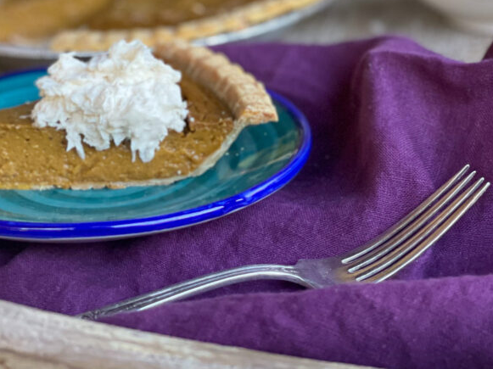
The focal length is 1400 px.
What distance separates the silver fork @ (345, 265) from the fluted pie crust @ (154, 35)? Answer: 21.7 centimetres
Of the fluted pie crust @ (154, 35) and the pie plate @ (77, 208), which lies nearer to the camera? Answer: the pie plate
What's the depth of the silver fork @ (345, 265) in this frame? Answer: 50.7 centimetres
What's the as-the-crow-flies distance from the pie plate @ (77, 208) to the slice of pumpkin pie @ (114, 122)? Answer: 3.6 centimetres
